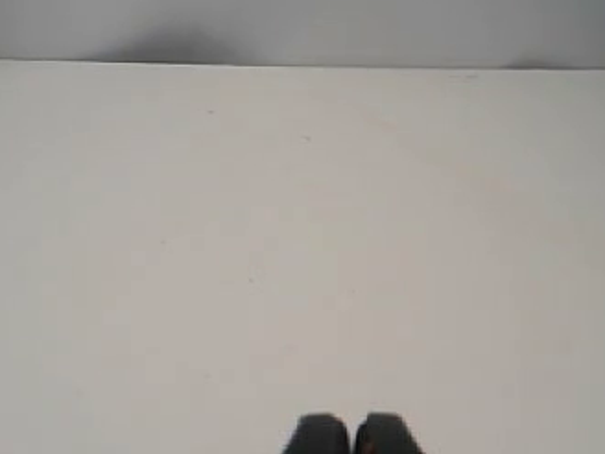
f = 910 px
Which is nearest the camera out of point (0,218) and point (229,63)?
Closer: point (0,218)
Is point (163,325) in front of point (102,213), as seen from the camera?
Yes.
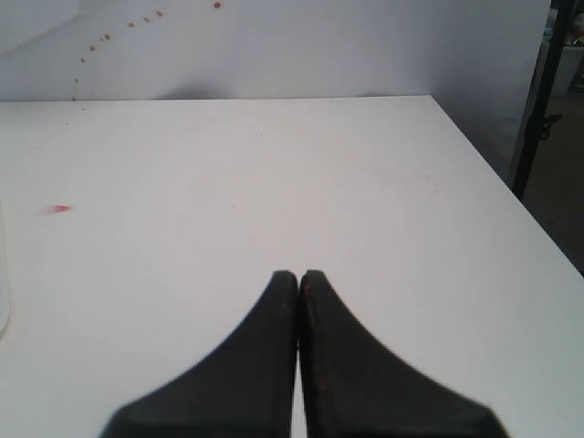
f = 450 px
Which is nearest the camera out of point (405,339) and point (154,25)?
Closer: point (405,339)
Is point (60,119) in front of point (71,161), as seen from the camera?
No.
